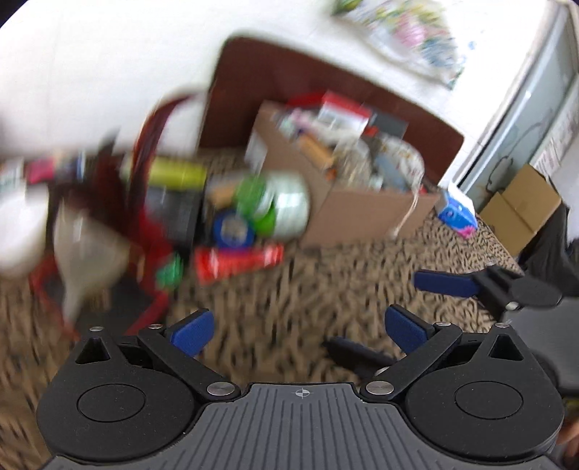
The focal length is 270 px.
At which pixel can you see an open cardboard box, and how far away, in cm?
(362,213), 39.2 cm

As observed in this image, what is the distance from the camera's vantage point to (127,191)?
0.204m

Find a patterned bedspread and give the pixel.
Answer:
[326, 289]

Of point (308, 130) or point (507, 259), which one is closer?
point (308, 130)

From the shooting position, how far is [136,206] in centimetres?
21.8

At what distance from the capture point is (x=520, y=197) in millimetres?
1169

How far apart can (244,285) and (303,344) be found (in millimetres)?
97

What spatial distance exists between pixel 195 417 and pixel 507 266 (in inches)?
38.38

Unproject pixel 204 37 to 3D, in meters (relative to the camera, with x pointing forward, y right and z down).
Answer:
(0.341, -0.164, -0.360)

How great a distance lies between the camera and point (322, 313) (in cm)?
32.8

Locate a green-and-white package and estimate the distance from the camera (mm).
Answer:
[279, 204], 333 mm

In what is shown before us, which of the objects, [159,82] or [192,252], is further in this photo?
[159,82]

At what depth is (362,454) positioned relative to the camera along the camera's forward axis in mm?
39

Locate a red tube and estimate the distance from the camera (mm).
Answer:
(239, 262), 328 mm

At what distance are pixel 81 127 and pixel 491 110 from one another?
1329 mm

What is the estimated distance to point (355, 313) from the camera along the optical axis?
0.346m

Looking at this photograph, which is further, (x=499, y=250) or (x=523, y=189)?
(x=523, y=189)

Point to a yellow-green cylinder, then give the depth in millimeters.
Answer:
(177, 174), 313 millimeters

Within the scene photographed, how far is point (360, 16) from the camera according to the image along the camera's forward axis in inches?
14.16

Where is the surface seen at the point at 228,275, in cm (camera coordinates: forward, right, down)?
(31.6, -8.5, 3.6)

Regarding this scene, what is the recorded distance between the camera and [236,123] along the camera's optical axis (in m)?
0.488

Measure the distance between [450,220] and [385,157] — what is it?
388 millimetres

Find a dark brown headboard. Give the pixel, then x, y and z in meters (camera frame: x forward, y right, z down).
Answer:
(326, 80), at (0.488, 0.056, -0.346)
